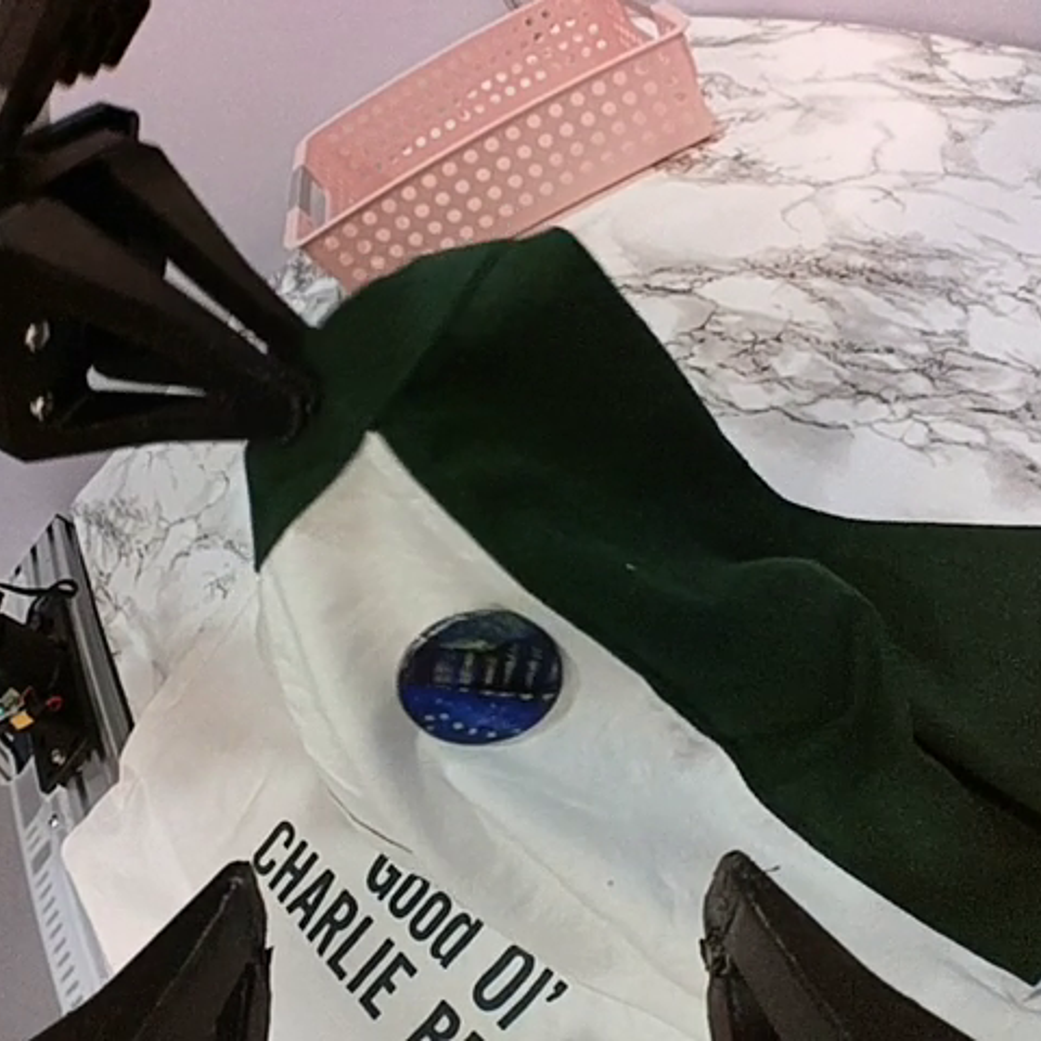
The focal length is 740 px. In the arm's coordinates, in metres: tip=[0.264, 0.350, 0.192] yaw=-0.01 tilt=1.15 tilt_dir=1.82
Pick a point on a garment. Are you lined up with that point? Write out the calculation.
Garment: at (914, 710)
Going straight down, the gripper lands at: (734, 936)
Error right in the picture ≈ 0.072 m
Error up in the picture ≈ 0.057 m
Picture right, in the arm's axes = (cos(yaw), sin(yaw)) = (cos(-0.01), sin(-0.01)) = (1.000, -0.010)
Picture up, in the arm's axes = (-sin(yaw), cos(yaw)) = (0.010, 1.000)
Move = error right × picture right + error up × picture up = 0.072 × (1.000, -0.010) + 0.057 × (0.010, 1.000) = (0.073, 0.056) m
New position = tip + move = (0.264, 0.350) + (0.073, 0.056) = (0.337, 0.406) m
Length of the move = √(0.073² + 0.056²) = 0.092 m
Lined up (within 0.02 m)? 0.092 ≥ 0.02, so no
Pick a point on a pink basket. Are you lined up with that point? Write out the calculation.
Pink basket: at (556, 103)
Going straight down, the gripper lands at: (734, 936)
Error right in the picture ≈ 0.018 m (measured in the arm's xy plane; from this camera angle, the point appears left of the landing spot)
Error up in the picture ≈ 0.418 m
Picture right, in the arm's axes = (cos(yaw), sin(yaw)) = (cos(-0.01), sin(-0.01)) = (1.000, -0.010)
Picture up, in the arm's axes = (-sin(yaw), cos(yaw)) = (0.010, 1.000)
Move = error right × picture right + error up × picture up = 0.018 × (1.000, -0.010) + 0.418 × (0.010, 1.000) = (0.022, 0.418) m
New position = tip + move = (0.264, 0.350) + (0.022, 0.418) = (0.286, 0.768) m
Length of the move = √(0.022² + 0.418²) = 0.419 m
Lined up (within 0.02 m)? 0.419 ≥ 0.02, so no
